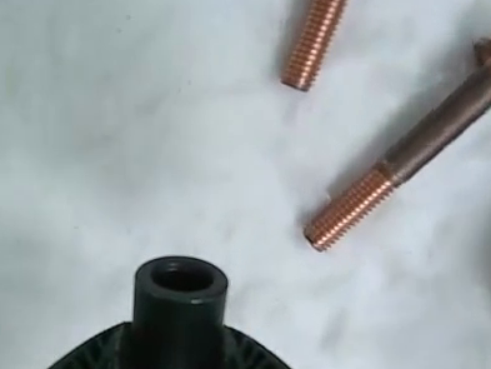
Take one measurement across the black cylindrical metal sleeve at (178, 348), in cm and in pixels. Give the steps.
Physical span ≈ 2.2 cm
Opposite edges: (126, 345), (223, 352)
Span in the image = √((223 - 126)² + (352 - 345)²) = 97 px
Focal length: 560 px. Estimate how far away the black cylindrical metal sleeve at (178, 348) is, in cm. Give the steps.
Depth = focal length × physical span / span in the image = 560 × 2.2 / 97 = 12.7 cm
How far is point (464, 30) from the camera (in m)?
0.154
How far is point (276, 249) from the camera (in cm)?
17.3
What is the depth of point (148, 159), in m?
0.165
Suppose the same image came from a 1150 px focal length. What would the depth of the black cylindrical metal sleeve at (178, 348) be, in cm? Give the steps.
Depth = focal length × physical span / span in the image = 1150 × 2.2 / 97 = 26.1 cm
